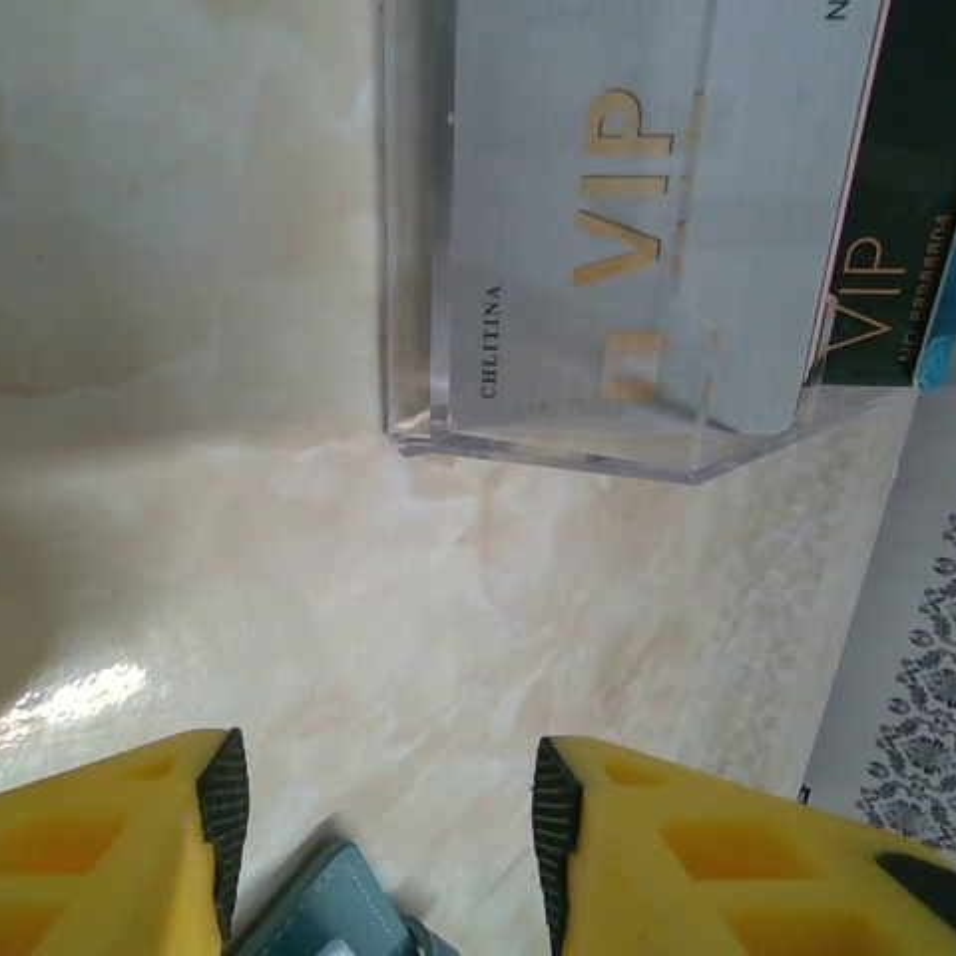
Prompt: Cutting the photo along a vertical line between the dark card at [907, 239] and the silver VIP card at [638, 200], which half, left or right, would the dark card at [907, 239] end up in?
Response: right

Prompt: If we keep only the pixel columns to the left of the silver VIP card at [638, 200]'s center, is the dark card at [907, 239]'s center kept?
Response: no

